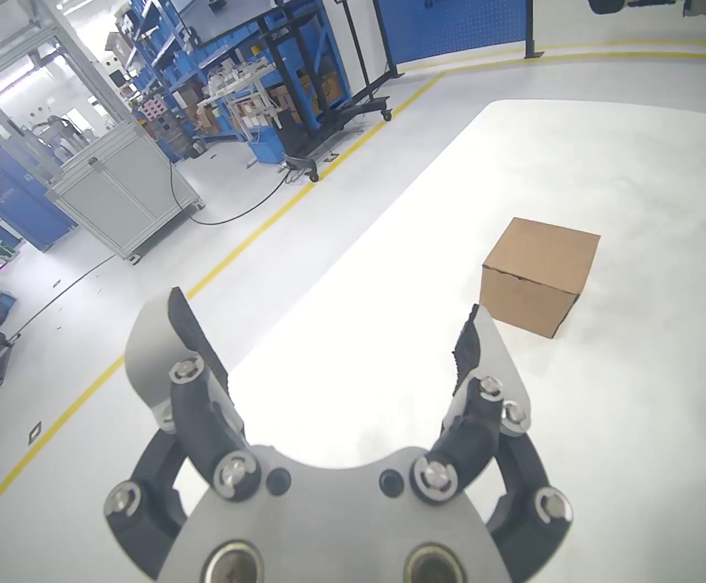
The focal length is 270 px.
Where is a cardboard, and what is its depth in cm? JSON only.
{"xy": [535, 270], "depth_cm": 24.3}
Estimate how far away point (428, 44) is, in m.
2.733
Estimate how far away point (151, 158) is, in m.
2.457
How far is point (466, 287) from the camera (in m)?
0.342
